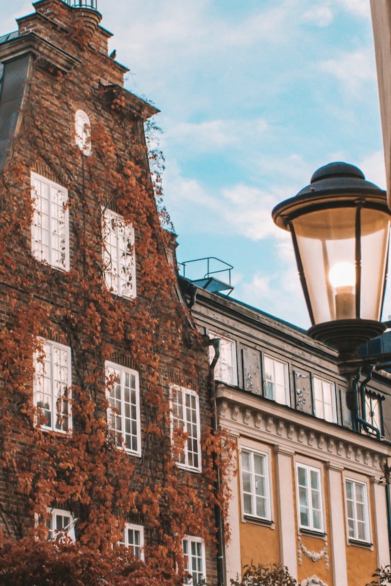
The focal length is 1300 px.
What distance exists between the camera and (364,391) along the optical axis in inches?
355

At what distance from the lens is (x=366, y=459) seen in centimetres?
3909

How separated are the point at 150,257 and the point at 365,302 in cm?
2328

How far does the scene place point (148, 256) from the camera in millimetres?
30401

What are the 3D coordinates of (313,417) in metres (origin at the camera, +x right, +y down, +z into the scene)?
(3.29, 3.47, 36.01)

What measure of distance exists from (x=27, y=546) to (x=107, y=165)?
42.5 feet

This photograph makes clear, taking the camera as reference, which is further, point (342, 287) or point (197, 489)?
point (197, 489)

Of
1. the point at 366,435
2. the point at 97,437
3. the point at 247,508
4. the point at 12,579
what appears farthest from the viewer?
the point at 366,435

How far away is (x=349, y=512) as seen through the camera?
37695 millimetres

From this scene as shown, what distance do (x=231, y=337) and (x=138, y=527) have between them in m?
7.96

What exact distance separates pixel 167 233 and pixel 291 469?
25.7 feet

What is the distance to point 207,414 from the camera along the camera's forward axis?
1250 inches

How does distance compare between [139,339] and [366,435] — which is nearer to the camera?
[139,339]

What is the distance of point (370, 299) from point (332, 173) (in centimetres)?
77

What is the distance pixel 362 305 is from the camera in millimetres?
7211

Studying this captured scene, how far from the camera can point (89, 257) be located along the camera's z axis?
2842 centimetres

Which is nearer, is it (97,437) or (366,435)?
(97,437)

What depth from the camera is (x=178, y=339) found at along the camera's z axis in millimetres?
31313

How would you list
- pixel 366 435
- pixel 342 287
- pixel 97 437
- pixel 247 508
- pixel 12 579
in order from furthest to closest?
pixel 366 435, pixel 247 508, pixel 97 437, pixel 12 579, pixel 342 287

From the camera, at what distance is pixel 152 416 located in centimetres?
2942

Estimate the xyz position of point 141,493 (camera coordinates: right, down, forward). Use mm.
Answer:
(-1178, 4368, 28014)

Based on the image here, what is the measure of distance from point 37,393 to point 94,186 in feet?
18.6

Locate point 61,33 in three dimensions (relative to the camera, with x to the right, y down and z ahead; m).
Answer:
(-3.08, -5.97, 30.19)
